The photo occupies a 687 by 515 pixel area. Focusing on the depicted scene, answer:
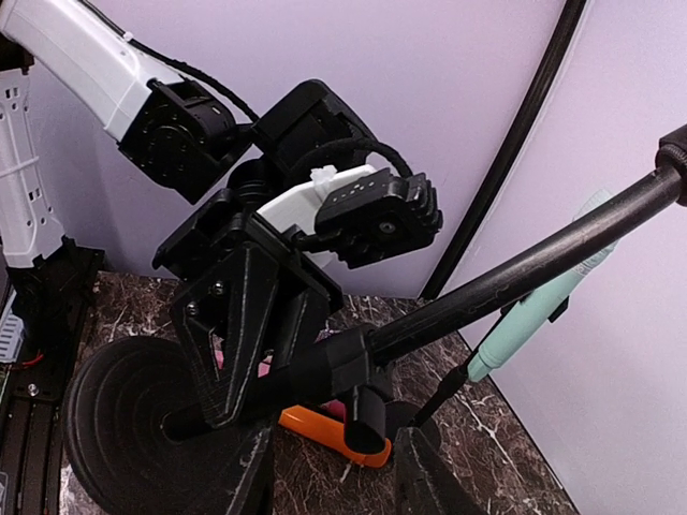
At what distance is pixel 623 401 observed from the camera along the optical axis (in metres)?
0.43

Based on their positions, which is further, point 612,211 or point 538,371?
point 538,371

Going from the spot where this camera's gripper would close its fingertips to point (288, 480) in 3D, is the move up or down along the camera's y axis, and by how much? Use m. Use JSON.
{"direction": "down", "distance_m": 0.203}

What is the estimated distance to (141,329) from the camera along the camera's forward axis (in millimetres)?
466

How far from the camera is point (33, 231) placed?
0.916ft

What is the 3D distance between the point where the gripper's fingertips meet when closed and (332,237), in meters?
0.09

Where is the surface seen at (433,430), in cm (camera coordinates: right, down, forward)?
(14.6, 25.1, 48.5)

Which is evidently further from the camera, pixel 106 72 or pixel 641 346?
pixel 641 346

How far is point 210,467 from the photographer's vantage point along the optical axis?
0.17 meters

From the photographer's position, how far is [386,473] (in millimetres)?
418

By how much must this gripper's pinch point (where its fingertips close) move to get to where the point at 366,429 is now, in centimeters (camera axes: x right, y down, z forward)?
(0.9, -0.2, 0.7)

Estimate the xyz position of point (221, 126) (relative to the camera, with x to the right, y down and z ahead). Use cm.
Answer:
(-7.9, -9.3, 23.9)

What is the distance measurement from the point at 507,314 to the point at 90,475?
346mm

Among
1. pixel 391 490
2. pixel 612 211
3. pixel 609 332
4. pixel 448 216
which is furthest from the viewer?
pixel 448 216

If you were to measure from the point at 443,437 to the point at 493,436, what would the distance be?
0.351 feet

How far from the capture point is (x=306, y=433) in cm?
41.6

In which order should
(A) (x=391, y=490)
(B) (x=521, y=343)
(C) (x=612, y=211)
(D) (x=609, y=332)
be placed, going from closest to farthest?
(C) (x=612, y=211)
(B) (x=521, y=343)
(A) (x=391, y=490)
(D) (x=609, y=332)

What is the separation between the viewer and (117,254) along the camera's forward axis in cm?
57.8

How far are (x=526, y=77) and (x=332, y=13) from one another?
1.404 feet

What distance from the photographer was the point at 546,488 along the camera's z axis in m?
0.45

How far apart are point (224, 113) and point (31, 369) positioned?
379 mm

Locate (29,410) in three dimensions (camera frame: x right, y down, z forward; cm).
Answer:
(-34.5, 17.2, 29.3)

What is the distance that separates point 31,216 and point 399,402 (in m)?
0.53

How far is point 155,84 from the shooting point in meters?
0.20

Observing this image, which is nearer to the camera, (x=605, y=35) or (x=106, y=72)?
(x=106, y=72)

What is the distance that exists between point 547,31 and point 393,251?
73.3cm

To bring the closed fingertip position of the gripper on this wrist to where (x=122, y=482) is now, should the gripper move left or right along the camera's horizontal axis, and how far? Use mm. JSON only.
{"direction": "left", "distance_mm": 97}
